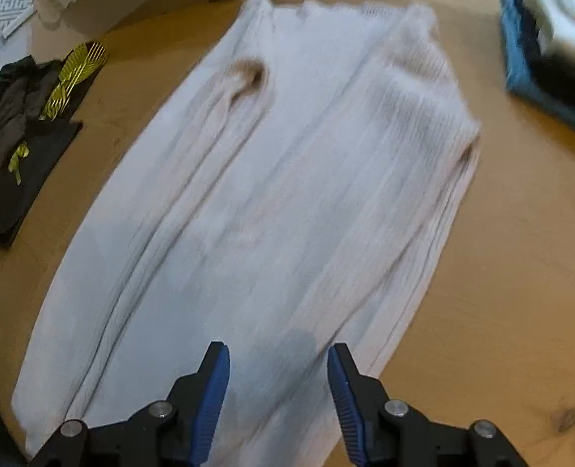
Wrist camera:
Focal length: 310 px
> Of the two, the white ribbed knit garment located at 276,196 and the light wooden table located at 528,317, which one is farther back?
the white ribbed knit garment
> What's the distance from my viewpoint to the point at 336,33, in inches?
10.1 in
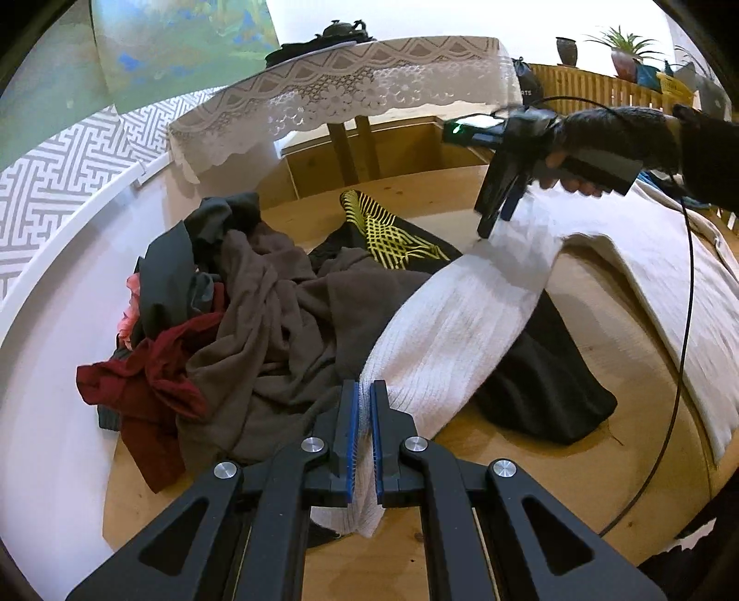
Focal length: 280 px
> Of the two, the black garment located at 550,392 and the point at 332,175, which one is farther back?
the point at 332,175
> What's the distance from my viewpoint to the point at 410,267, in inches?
11.3 in
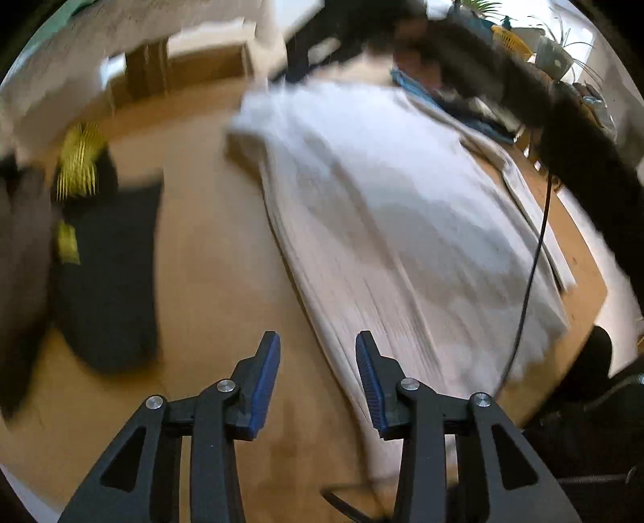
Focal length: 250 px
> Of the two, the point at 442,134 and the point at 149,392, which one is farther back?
the point at 442,134
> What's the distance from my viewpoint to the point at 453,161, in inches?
12.7 in
